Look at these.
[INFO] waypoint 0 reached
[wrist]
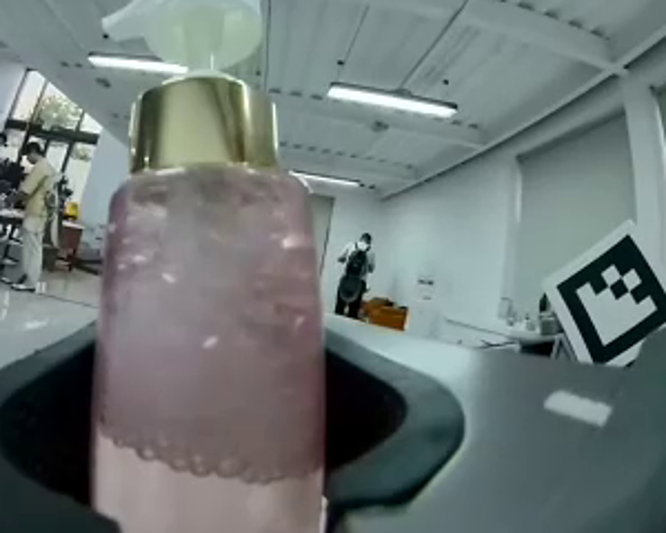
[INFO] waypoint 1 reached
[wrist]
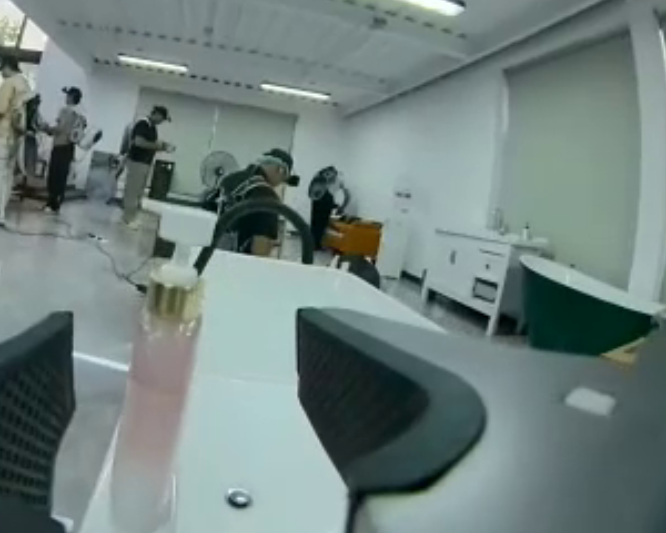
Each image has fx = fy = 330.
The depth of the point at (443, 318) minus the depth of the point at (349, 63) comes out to -3.7 ft.
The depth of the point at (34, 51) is 10.0 ft.
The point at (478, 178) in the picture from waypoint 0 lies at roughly 15.3 ft from the camera.
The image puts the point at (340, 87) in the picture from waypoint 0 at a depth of 9.1 ft.
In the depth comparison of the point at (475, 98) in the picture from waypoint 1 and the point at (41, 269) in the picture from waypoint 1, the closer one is the point at (41, 269) in the picture from waypoint 1.
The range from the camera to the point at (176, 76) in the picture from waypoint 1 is 13.6 ft.
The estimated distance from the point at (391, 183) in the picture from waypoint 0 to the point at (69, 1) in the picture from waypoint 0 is 18.9 ft.
